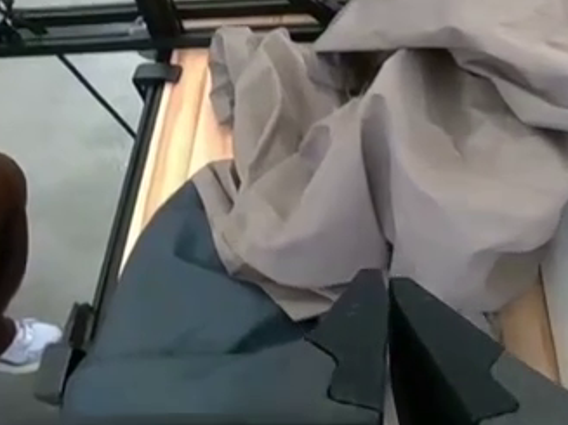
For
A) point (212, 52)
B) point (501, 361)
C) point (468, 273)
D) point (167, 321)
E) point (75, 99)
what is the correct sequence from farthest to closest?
point (75, 99), point (212, 52), point (167, 321), point (468, 273), point (501, 361)

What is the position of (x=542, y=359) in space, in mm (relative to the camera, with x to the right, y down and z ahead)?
(212, 121, 444)

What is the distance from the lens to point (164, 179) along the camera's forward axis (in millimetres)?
644

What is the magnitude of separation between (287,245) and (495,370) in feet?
1.165

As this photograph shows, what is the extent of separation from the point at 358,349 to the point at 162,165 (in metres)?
0.605

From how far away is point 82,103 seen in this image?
171.4 cm

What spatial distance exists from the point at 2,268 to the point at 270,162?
61.3cm

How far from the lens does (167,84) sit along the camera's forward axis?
0.717 meters

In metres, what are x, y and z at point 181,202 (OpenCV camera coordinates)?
(-0.094, -0.010, 0.531)

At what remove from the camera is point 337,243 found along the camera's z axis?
0.406 m

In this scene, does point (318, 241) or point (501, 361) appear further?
point (318, 241)

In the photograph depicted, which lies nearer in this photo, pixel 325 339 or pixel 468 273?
pixel 325 339

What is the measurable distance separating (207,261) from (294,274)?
0.093m

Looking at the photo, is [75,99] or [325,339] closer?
[325,339]

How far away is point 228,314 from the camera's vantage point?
464 mm

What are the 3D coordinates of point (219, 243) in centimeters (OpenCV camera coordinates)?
(-5.4, 2.7, 49.1)

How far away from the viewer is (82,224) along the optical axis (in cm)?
149.2

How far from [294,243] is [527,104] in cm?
19.2

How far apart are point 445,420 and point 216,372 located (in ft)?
1.260

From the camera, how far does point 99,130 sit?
1647 mm

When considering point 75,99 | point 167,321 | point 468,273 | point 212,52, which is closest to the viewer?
point 468,273

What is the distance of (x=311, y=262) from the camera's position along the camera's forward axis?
1.382 ft

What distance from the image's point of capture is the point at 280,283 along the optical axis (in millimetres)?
447
